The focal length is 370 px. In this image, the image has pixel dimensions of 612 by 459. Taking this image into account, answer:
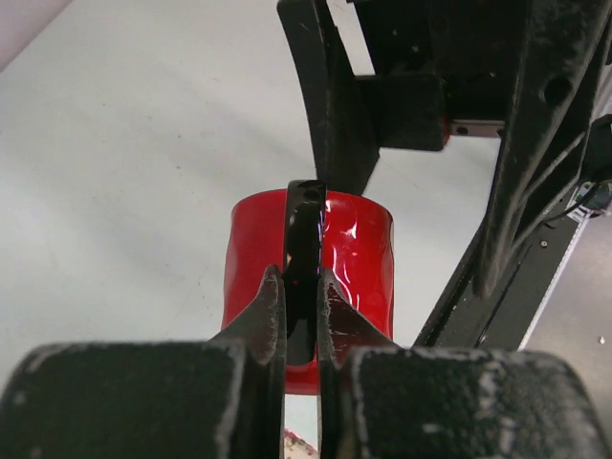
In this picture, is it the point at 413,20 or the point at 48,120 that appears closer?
the point at 413,20

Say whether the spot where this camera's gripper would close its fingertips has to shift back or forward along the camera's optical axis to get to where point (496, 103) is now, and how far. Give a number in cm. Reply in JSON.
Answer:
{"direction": "forward", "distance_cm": 3.2}

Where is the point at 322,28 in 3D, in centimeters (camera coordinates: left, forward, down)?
(-0.6, 16.3, -9.0)

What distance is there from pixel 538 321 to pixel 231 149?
543 millimetres

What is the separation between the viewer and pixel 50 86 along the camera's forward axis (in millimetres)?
523

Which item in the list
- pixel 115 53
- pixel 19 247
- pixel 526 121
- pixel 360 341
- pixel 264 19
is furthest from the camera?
pixel 264 19

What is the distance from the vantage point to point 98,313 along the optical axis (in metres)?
0.49

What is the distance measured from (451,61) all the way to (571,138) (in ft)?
0.20

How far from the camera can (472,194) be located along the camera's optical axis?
601 mm

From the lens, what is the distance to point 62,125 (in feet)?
1.70

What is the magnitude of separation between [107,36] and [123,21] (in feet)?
0.11

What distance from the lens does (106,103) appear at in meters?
0.53

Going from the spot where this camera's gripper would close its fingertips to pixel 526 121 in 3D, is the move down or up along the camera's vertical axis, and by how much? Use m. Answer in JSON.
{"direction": "up", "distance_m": 0.057}

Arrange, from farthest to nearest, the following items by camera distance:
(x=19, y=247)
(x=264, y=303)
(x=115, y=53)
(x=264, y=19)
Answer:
(x=264, y=19)
(x=115, y=53)
(x=19, y=247)
(x=264, y=303)

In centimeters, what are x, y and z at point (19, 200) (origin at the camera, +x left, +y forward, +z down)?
(38.9, 49.6, -4.3)

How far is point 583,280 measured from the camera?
604mm

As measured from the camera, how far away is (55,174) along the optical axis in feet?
1.67

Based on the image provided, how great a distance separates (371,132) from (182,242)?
37.9 cm

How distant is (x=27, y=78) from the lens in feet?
1.71

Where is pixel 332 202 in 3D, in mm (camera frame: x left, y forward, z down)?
(-10, 167, -13)

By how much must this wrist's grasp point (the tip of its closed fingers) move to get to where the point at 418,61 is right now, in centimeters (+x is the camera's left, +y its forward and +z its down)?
(-5.5, 3.2, -10.1)

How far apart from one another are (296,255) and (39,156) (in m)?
0.54

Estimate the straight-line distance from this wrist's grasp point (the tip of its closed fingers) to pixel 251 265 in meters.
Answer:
0.03

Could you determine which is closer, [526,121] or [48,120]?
[526,121]

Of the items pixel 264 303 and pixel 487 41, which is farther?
pixel 487 41

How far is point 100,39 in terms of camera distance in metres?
0.54

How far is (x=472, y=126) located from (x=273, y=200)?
0.370ft
